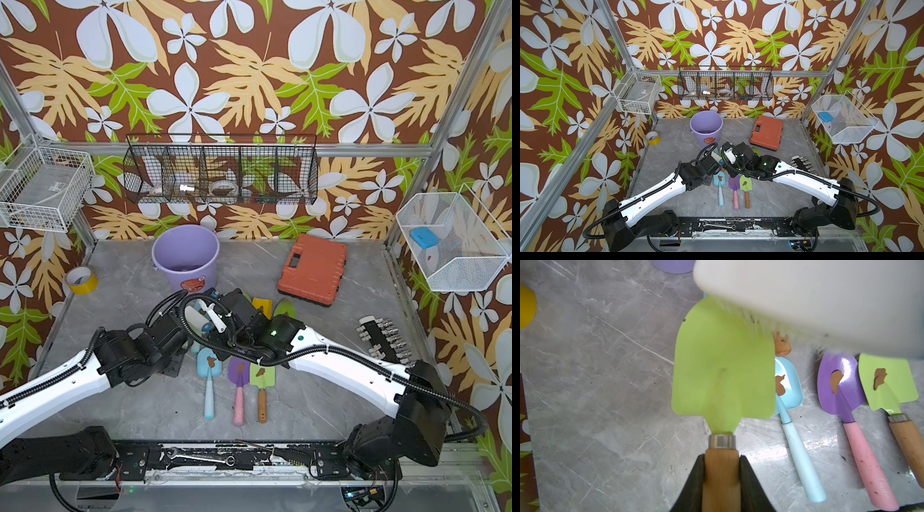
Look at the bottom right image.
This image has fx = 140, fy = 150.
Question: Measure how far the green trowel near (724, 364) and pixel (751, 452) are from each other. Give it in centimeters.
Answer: 18.1 centimeters.

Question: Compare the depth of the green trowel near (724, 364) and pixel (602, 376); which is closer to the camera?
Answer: The green trowel near (724, 364).

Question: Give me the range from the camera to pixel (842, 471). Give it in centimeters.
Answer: 21.4 centimeters.

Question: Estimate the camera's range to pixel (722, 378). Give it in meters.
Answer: 0.102 meters.

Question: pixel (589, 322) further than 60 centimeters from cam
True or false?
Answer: False.

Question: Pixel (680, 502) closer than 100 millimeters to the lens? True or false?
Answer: True.

